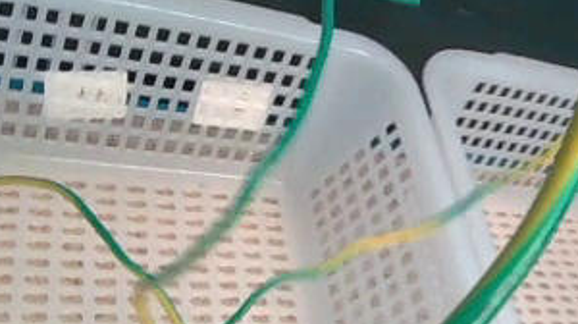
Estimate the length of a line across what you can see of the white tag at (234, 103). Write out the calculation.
Actual size ≈ 3.9 cm
Opposite edges: (196, 100), (267, 107)
Apparent size = √((267 − 196)² + (107 − 100)²) = 71 px
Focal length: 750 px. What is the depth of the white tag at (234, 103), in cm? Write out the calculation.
Depth = focal length × actual size / apparent size = 750 × 3.9 / 71 = 41.2 cm
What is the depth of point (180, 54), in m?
0.39
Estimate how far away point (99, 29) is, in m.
0.37
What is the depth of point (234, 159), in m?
0.44
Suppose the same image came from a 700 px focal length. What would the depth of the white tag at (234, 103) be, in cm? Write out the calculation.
Depth = focal length × actual size / apparent size = 700 × 3.9 / 71 = 38.5 cm
